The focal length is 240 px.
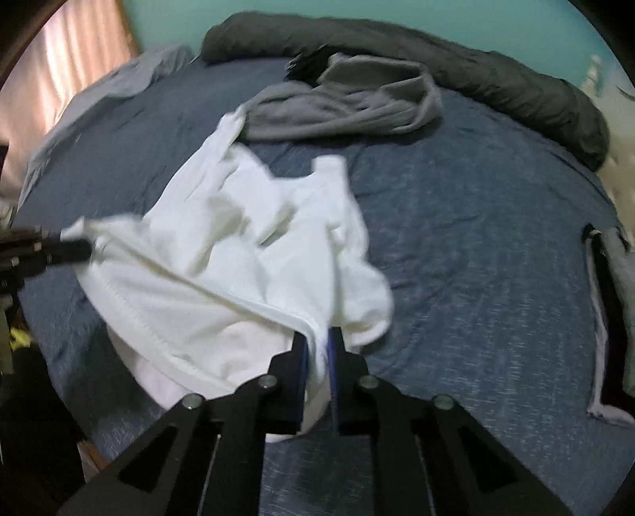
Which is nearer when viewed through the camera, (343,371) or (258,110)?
(343,371)

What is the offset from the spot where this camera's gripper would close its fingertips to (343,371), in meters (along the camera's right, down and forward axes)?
(0.009, 0.004, -0.036)

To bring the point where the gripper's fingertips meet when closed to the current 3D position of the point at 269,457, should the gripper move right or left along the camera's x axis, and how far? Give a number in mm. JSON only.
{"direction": "left", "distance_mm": 44}

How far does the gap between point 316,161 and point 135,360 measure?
1.058 feet

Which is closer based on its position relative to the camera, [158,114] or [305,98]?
[305,98]

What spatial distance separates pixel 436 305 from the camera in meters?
0.243

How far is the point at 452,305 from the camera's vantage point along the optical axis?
241mm

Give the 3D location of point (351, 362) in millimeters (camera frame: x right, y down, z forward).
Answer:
(14, 39, 100)

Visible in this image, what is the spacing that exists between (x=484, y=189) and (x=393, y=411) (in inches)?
16.79

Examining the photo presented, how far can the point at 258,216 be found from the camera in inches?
10.09

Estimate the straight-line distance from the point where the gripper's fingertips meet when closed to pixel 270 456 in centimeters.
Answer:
13.8

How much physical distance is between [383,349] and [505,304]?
177 millimetres

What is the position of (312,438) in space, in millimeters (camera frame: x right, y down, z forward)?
(-5, 145, 176)

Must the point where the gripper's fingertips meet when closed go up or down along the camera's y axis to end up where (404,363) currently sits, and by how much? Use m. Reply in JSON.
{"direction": "down", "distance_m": 0.052}

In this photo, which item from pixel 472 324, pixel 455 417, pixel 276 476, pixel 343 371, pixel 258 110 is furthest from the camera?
pixel 258 110

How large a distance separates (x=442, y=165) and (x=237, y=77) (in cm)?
72.3

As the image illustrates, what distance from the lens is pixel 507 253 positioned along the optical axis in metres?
0.275

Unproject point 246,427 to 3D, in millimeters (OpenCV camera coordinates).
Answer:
(-21, 46, 59)

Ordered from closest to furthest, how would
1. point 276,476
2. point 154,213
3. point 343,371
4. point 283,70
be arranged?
1. point 343,371
2. point 276,476
3. point 154,213
4. point 283,70

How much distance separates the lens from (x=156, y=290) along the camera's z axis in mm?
160

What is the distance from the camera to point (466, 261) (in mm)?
269

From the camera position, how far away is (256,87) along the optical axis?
52.9 cm

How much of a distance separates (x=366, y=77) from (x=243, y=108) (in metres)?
0.233

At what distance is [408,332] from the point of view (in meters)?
0.229

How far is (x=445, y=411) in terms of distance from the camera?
6.3 centimetres

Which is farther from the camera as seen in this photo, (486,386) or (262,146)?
(262,146)

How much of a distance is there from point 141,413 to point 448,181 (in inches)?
20.78
